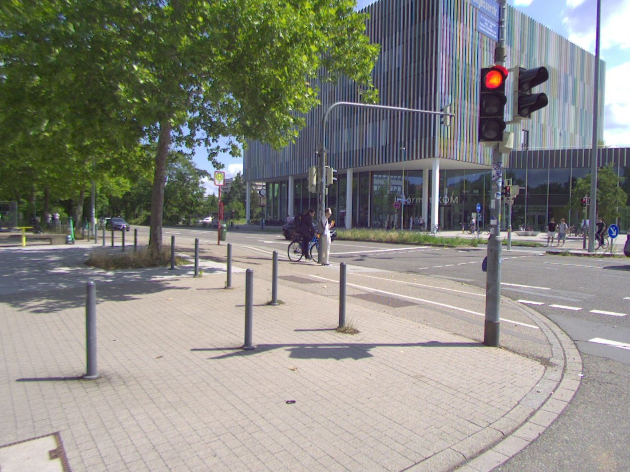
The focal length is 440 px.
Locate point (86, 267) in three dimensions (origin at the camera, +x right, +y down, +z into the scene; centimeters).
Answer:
(-570, 75, 1100)

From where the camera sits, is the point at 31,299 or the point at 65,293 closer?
the point at 31,299

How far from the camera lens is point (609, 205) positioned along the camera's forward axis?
1382 inches

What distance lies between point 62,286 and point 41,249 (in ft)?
28.8

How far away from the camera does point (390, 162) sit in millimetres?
54350

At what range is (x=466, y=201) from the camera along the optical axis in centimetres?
5828

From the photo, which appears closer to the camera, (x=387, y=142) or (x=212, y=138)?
(x=212, y=138)

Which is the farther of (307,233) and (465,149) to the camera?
(465,149)

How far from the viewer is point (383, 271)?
13375 millimetres

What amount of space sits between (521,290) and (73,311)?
879 cm

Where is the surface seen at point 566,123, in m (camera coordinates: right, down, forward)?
(37.48, -16.17, 65.42)

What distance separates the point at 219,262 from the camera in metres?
12.3

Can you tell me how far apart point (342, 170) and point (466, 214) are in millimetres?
18440

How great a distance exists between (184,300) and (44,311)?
6.43 ft

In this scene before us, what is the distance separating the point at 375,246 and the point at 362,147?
35830mm

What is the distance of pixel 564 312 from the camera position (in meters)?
7.36

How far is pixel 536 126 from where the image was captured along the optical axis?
197 ft

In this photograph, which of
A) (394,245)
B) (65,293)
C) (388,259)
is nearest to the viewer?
(65,293)

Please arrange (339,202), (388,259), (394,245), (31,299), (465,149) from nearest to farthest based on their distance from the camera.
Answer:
(31,299), (388,259), (394,245), (465,149), (339,202)

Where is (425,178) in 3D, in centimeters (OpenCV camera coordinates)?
(1471, -731, 5837)

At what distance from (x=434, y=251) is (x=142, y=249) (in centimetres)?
1319

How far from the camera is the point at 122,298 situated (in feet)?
24.2

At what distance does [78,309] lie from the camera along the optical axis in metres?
6.56
